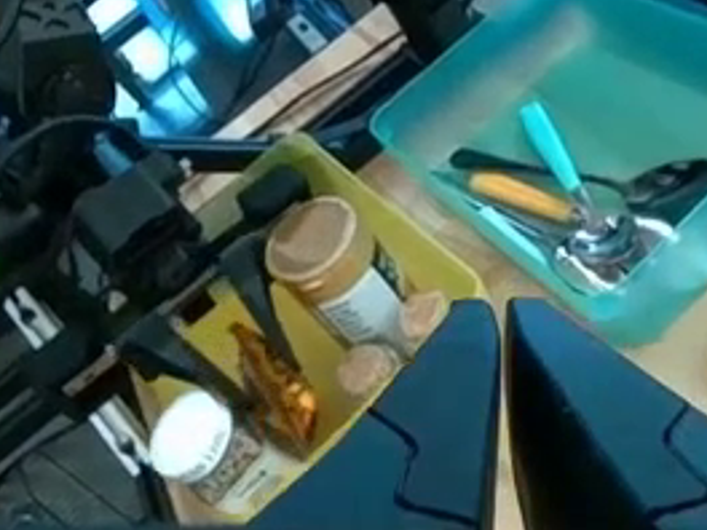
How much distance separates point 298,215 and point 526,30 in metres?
0.25

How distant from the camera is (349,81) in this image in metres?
0.77

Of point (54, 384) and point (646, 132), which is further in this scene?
point (646, 132)

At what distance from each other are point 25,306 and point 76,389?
0.12 m

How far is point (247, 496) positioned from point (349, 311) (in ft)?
0.37

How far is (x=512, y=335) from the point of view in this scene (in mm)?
95

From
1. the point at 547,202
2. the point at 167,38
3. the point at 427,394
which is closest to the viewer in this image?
the point at 427,394

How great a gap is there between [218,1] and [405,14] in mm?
2236

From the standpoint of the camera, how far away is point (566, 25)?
2.072ft

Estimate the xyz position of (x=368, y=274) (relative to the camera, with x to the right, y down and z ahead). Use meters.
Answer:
(0.009, 0.005, 0.495)

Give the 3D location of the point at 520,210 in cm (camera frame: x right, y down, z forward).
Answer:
(11.1, -3.7, 57.1)

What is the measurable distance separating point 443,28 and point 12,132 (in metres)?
0.32

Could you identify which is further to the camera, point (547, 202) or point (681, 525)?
point (547, 202)

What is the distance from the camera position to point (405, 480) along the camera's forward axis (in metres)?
0.07

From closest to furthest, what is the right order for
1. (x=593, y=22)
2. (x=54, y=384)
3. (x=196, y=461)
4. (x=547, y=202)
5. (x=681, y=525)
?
1. (x=681, y=525)
2. (x=196, y=461)
3. (x=54, y=384)
4. (x=547, y=202)
5. (x=593, y=22)

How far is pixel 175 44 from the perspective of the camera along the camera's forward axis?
272.6 cm

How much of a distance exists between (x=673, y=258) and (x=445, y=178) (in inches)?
8.80

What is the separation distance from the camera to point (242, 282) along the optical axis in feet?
1.64

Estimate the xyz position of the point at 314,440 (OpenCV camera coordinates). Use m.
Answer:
(-0.021, 0.100, 0.518)

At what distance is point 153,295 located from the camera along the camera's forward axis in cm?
49.3

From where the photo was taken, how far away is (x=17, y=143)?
492 mm

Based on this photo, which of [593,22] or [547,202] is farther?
[593,22]

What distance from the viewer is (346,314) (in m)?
0.50
